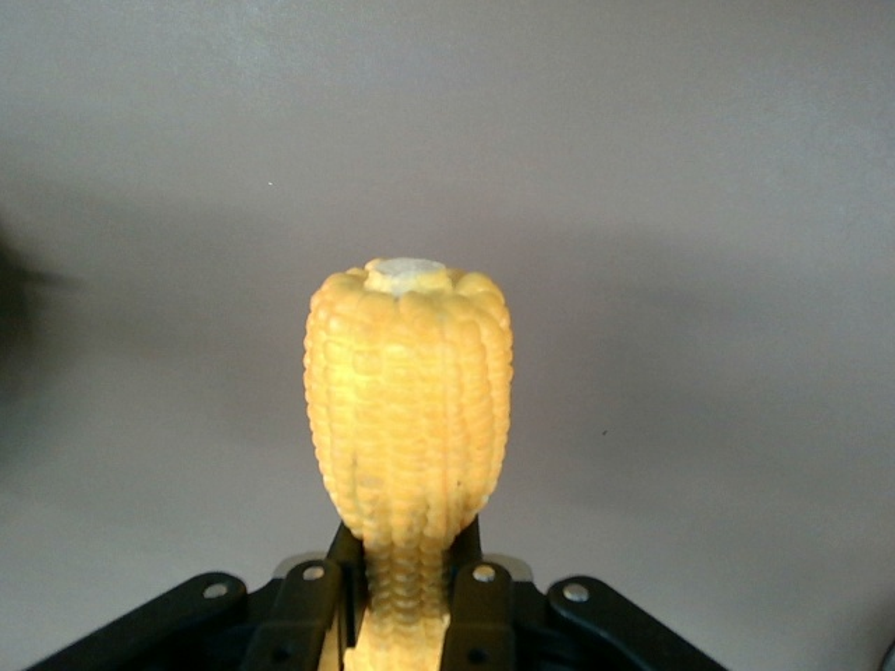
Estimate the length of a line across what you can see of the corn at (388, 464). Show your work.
Real size: about 4.3 cm
Opposite edges: (319, 464), (501, 464)
Size in pixels = 501 - 319 = 182 px
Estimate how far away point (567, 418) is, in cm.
37.9
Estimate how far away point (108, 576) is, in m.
0.444
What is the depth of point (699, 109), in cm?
30.9
